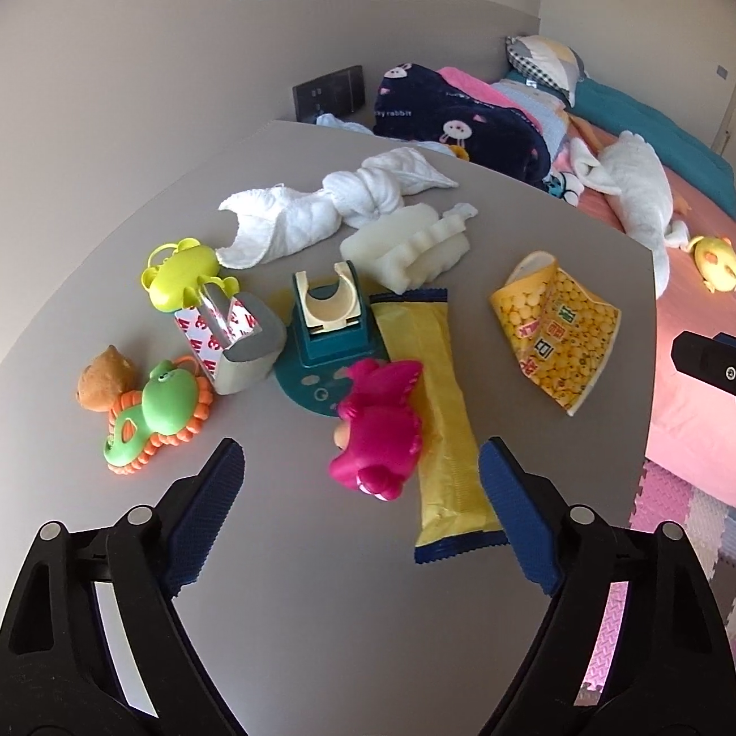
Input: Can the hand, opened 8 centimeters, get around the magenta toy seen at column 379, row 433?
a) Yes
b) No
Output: a
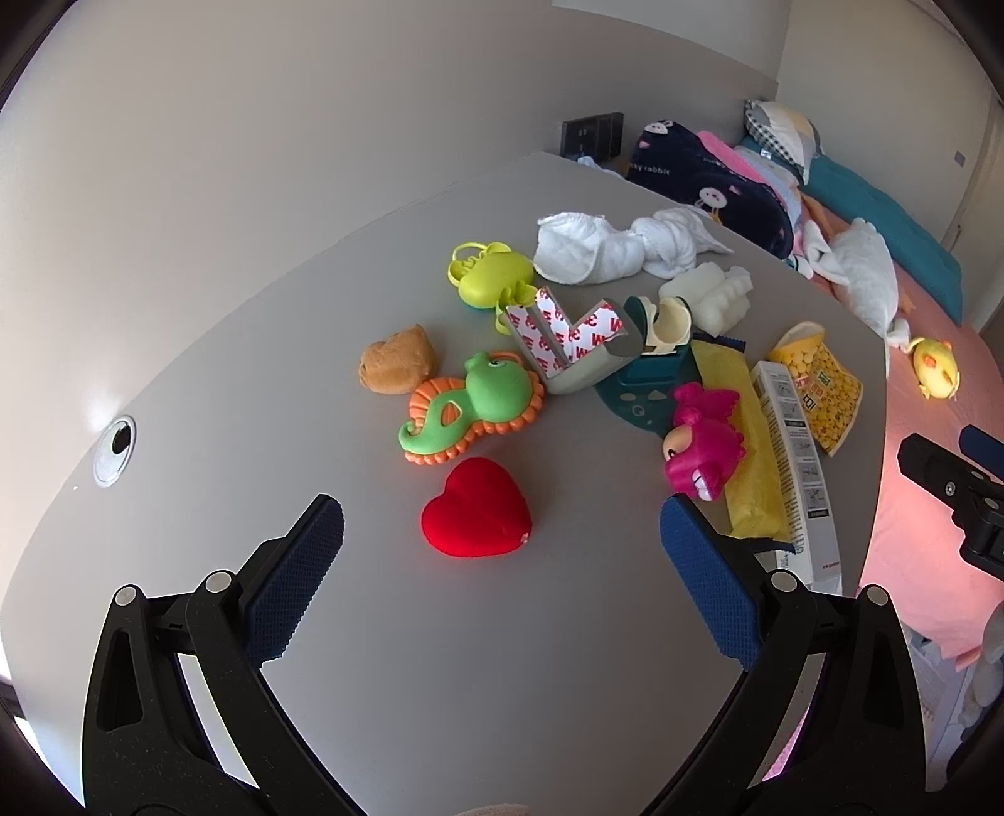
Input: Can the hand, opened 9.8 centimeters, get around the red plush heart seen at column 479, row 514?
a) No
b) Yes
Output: b
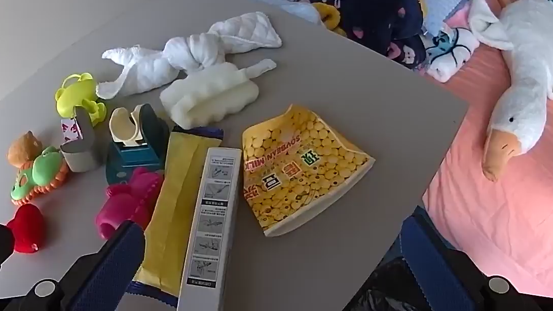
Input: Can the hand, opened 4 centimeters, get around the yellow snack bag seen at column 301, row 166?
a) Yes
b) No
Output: b
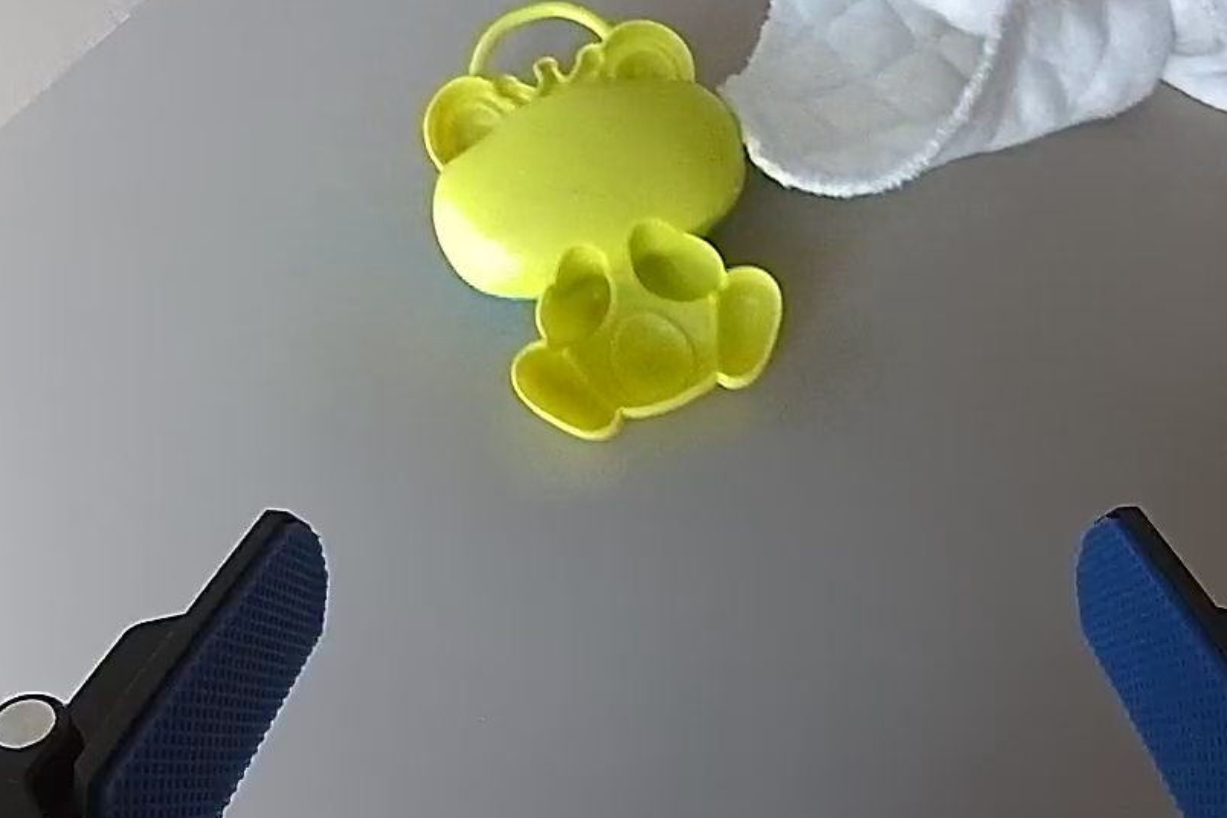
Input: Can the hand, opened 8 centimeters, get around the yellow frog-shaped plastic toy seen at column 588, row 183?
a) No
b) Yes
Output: b
